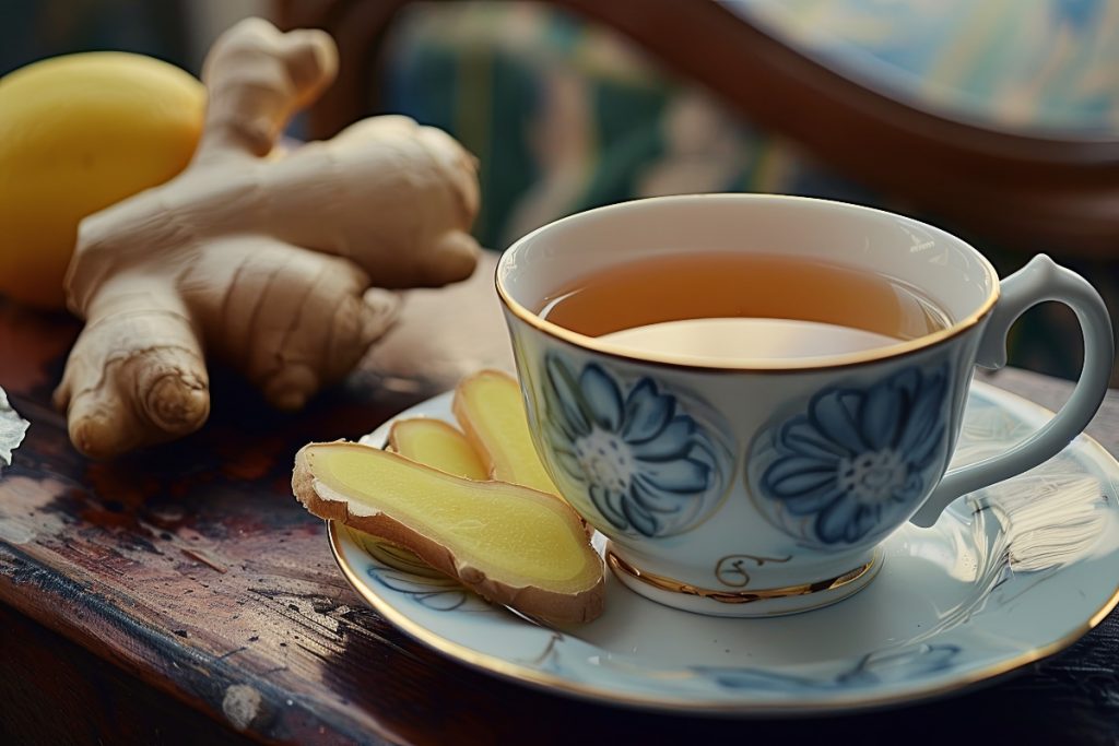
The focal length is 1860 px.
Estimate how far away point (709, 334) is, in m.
0.366
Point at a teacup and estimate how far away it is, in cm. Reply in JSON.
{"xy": [770, 423], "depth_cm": 30.2}
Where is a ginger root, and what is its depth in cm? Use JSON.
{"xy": [257, 250], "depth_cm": 42.2}
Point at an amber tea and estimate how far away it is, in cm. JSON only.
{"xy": [742, 307], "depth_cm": 37.1}
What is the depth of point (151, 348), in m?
0.397
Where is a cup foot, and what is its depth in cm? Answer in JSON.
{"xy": [745, 598], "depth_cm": 32.3}
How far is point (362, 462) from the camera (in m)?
0.343
